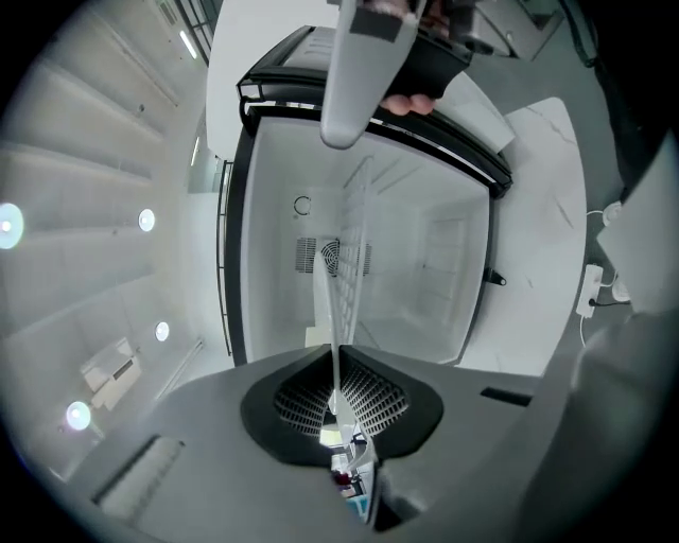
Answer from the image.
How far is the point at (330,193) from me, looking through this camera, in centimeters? Looks like 36.6cm.
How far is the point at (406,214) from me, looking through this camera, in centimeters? Looks like 42.9cm.
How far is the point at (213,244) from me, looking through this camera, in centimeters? Looks like 363.9cm.
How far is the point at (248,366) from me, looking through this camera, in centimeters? Looks like 7.0cm.
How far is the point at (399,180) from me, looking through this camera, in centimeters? Looks like 28.8cm.
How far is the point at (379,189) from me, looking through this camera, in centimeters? Looks like 34.2cm.
